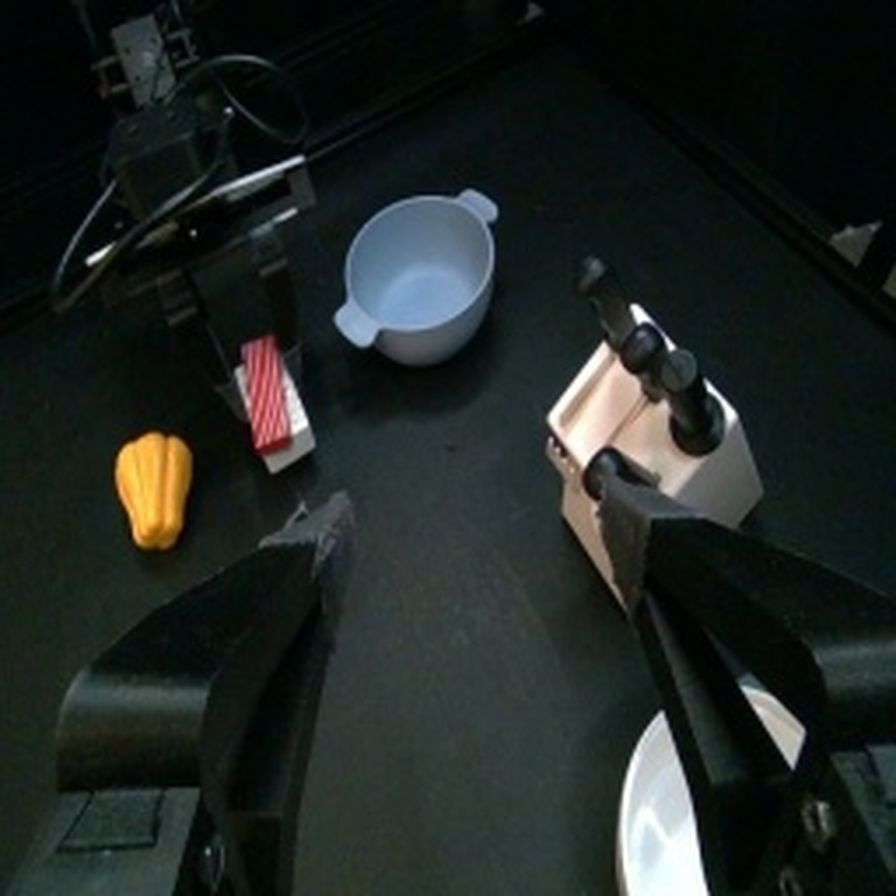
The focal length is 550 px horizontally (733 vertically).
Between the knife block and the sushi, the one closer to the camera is the knife block.
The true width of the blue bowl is 132 millimetres.
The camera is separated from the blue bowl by 522 millimetres.
